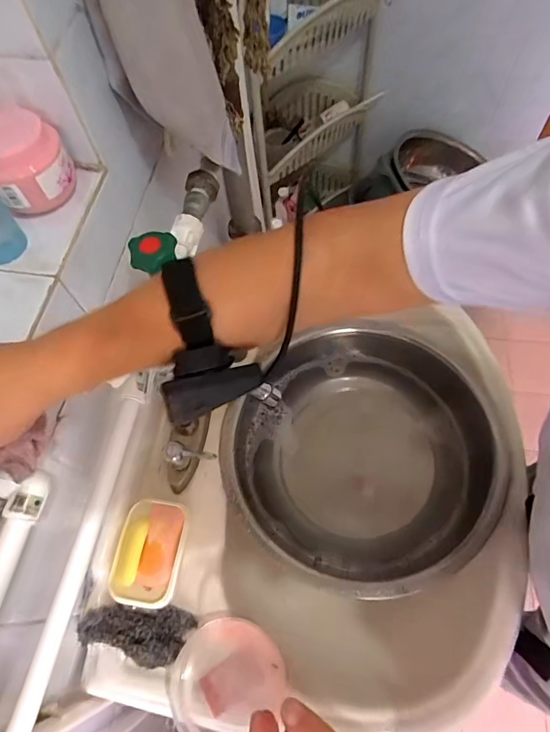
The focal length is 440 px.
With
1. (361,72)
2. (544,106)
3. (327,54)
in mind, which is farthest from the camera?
(544,106)

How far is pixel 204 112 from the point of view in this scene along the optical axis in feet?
1.692

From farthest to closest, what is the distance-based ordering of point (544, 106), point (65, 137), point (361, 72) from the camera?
point (544, 106) → point (361, 72) → point (65, 137)

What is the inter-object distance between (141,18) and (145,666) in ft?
2.186

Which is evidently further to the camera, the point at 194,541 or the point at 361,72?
the point at 361,72

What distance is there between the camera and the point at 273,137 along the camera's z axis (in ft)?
3.951

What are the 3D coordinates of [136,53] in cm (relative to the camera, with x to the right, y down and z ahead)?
(-13.5, -30.5, 42.5)

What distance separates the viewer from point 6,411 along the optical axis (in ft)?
0.901

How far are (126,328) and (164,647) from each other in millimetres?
404

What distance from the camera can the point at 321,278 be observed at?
0.301 metres

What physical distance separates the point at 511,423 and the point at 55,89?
2.140 ft

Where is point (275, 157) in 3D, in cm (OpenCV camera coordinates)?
(0.1, -56.7, 118.8)

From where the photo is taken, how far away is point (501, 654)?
519 mm

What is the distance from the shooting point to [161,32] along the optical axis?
422 mm

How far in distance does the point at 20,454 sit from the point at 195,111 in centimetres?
40.9

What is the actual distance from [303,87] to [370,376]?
1012mm

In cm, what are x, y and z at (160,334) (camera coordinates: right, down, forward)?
(-7.7, -2.1, 29.2)

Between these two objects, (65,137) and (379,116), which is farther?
(379,116)

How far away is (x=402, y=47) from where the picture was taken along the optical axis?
1.206 m

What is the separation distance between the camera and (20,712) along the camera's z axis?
1.252ft

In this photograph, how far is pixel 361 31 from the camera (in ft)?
3.517

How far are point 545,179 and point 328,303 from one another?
0.145 m

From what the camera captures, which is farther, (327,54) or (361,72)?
(361,72)
